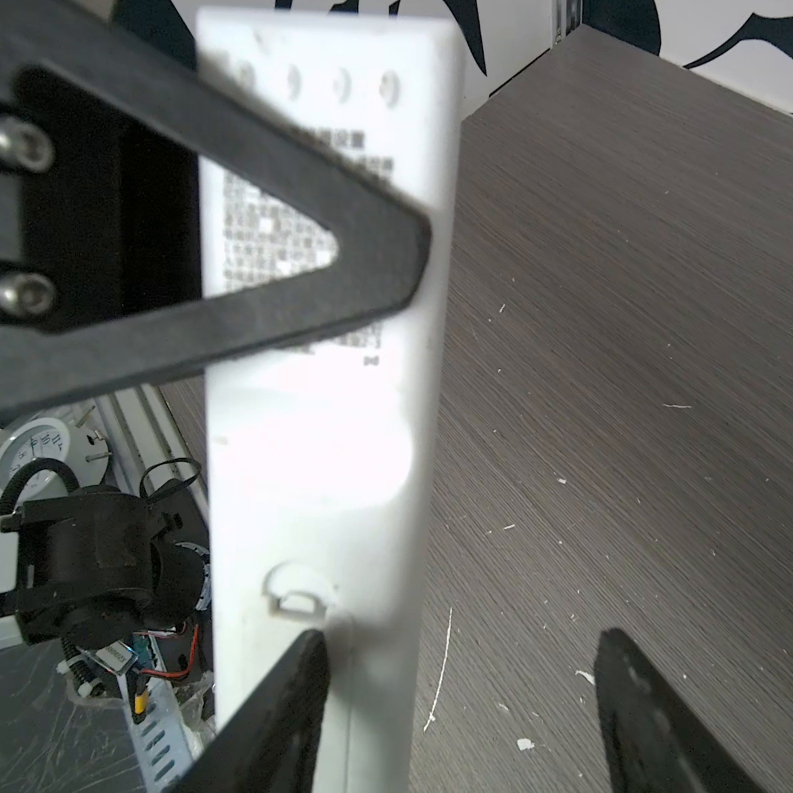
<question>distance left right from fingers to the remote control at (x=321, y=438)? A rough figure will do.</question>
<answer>0.03 metres left</answer>
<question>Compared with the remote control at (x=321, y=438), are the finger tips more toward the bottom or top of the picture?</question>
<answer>bottom</answer>
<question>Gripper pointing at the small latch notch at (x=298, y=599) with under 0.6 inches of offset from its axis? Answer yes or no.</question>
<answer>no</answer>
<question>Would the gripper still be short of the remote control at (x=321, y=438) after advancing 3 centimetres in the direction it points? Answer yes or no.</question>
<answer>no</answer>
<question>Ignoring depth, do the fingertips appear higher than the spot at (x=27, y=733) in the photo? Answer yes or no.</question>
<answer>yes</answer>
